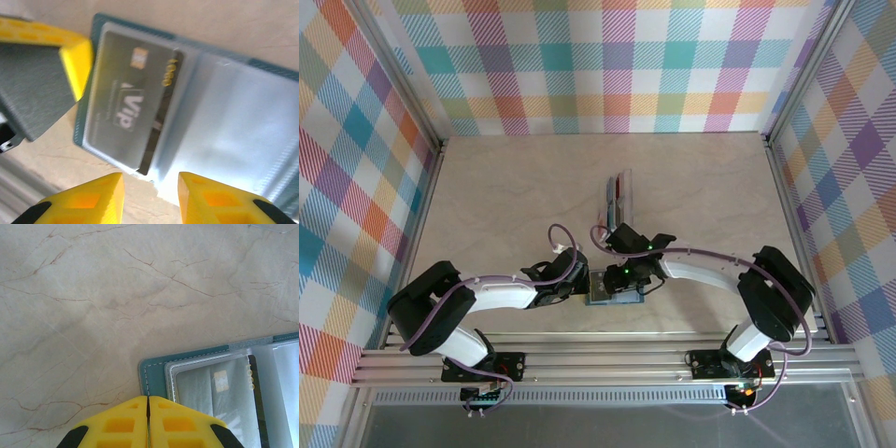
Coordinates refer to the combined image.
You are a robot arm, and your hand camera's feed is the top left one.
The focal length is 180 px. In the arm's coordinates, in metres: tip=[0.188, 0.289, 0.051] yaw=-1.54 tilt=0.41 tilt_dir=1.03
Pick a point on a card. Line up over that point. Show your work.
Card: pixel (126, 107)
Going straight down, the gripper lands at: (166, 155)
Error right in the picture ≈ -0.027 m
Error up in the picture ≈ 0.031 m
Picture right, in the arm's axes = (cos(yaw), sin(yaw)) = (cos(-1.54), sin(-1.54)) = (0.031, -1.000)
Picture up, in the arm's axes = (-sin(yaw), cos(yaw)) = (1.000, 0.031)
Move = error right × picture right + error up × picture up = -0.027 × (0.031, -1.000) + 0.031 × (1.000, 0.031) = (0.030, 0.028) m
Goal = tip + move = (0.188, 0.289) + (0.030, 0.028) = (0.218, 0.317) m
Length of the move = √(0.030² + 0.028²) = 0.041 m
Lined up to begin with (within 0.02 m)? 0.041 ≥ 0.02, so no
